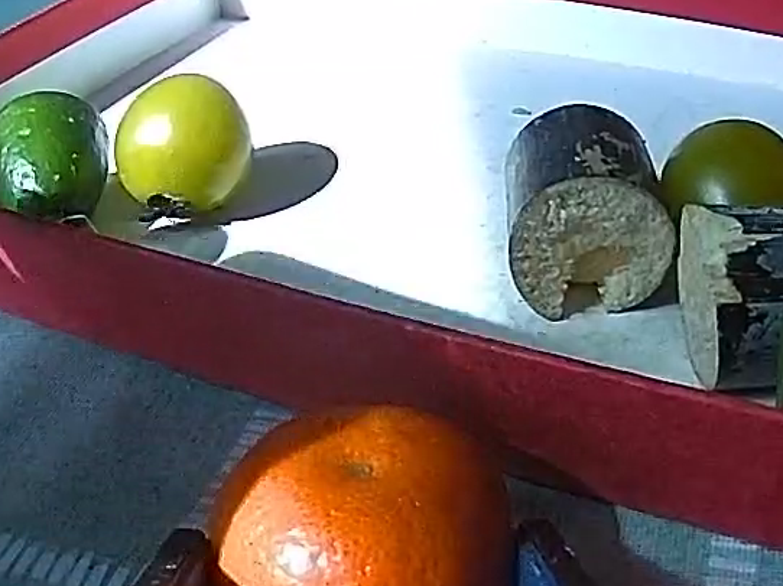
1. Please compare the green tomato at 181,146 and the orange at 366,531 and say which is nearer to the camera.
The orange.
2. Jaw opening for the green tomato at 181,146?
3 cm.
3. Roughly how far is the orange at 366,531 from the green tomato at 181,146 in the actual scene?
15 cm.
